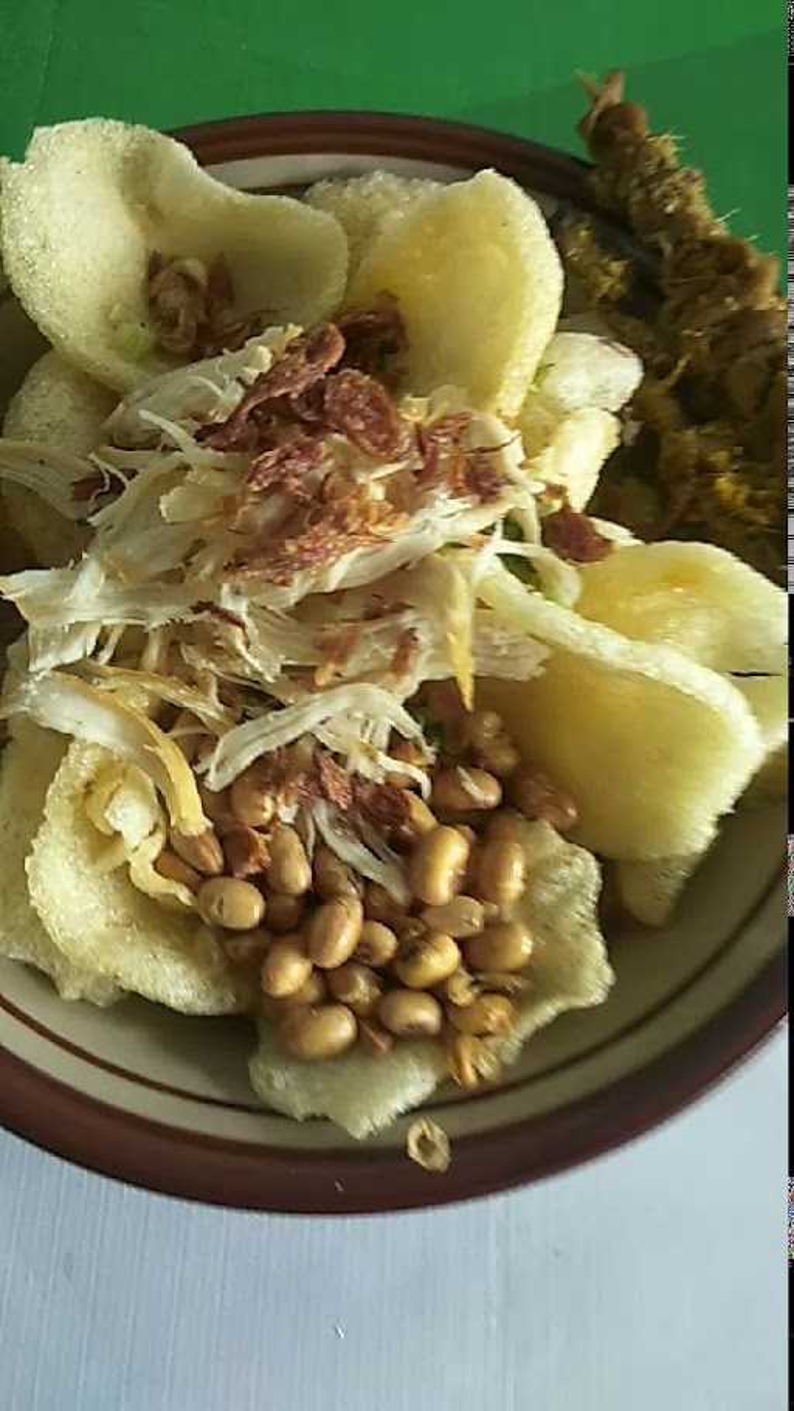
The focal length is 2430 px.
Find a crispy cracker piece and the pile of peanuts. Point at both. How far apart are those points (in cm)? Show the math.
Crispy cracker piece: pixel (624, 731), depth: about 41.0 cm
Pile of peanuts: pixel (362, 926), depth: about 41.5 cm
Offset in the image plane: about 5.5 cm
Depth offset = 41.5 - 41.0 = 0.5 cm
Total distance = sqrt(offset in the image plane^2 + depth offset^2) = sqrt(5.5^2 + 0.5^2) = 5.5 cm
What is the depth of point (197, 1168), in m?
0.392
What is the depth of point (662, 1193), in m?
0.451
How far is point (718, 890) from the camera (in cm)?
41.1
